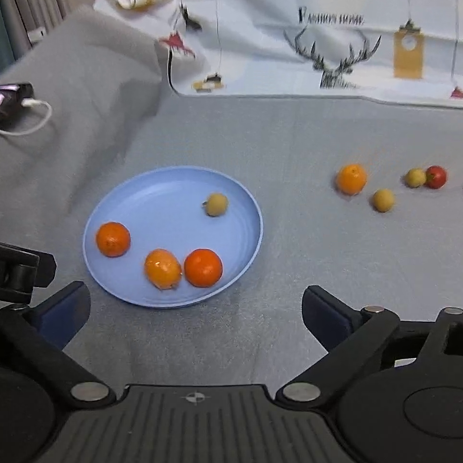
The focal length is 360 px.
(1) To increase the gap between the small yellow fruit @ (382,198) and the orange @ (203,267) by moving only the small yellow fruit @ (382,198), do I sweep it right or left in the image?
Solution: Right
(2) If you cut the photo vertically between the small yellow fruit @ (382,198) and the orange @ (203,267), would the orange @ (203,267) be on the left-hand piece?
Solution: Yes
